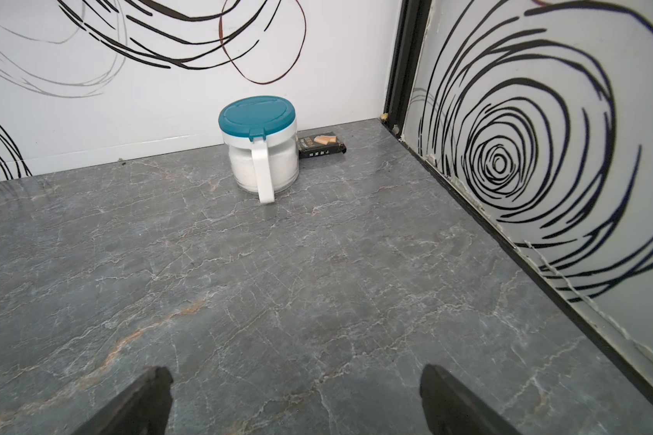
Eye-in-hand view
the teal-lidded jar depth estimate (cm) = 27.0
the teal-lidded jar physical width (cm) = 7.7
